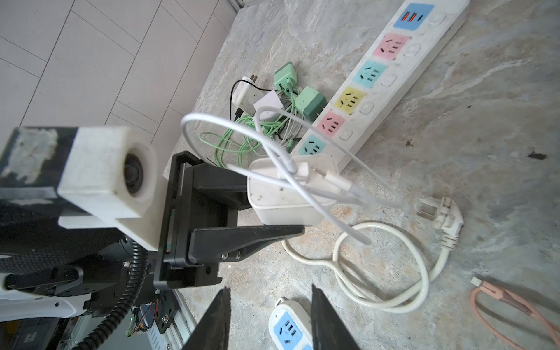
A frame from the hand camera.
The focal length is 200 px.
Counting sideways only, which of the multi-coloured power strip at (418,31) or the white charger block at (271,100) sits farther from the right side of the frame?
the white charger block
Counting items across the picture from one side, which side, right or left, should you count from for the white charger block at (271,100) to be counted after the multi-coloured power strip?
right
In OpenGL-style texture coordinates with v = 0 at the bottom of the image, which has the greater v, the multi-coloured power strip or the white charger block at (271,100)?
the multi-coloured power strip
Turn the image a quarter turn counterclockwise. Which of the multi-coloured power strip or the white charger block at (271,100) would then be further right?
the white charger block
